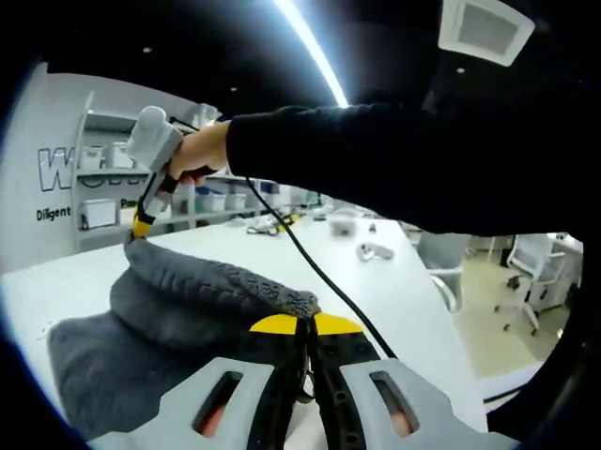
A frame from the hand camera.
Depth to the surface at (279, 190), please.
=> 4633 mm
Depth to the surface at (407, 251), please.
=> 688 mm
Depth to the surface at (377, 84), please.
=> 2540 mm
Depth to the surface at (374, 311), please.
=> 317 mm
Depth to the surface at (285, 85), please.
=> 2723 mm
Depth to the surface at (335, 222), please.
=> 967 mm
